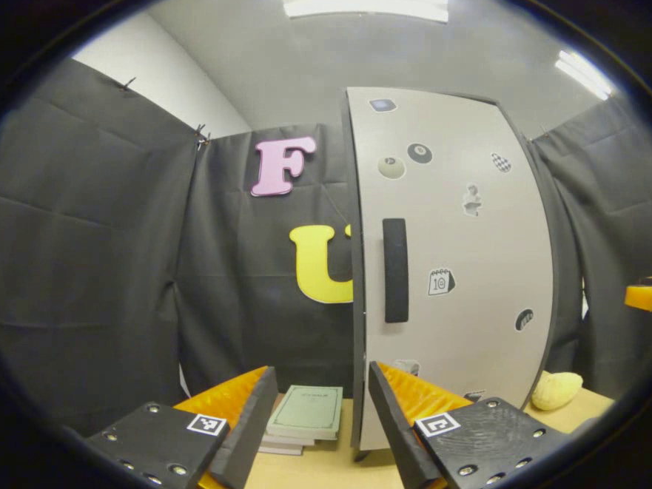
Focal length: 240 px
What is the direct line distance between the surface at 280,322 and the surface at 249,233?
Best guess: 42.4cm.
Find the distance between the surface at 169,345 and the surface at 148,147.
Straight line: 98.5cm.
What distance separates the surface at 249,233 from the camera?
The surface at 249,233 sits about 93.2cm away.
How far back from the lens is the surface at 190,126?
About 105.8cm.
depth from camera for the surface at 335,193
Roughly 93.2cm from the viewpoint.
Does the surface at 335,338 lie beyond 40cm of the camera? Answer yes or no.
yes
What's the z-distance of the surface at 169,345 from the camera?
75.0cm from the camera.
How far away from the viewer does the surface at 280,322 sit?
It's 83.0cm away.
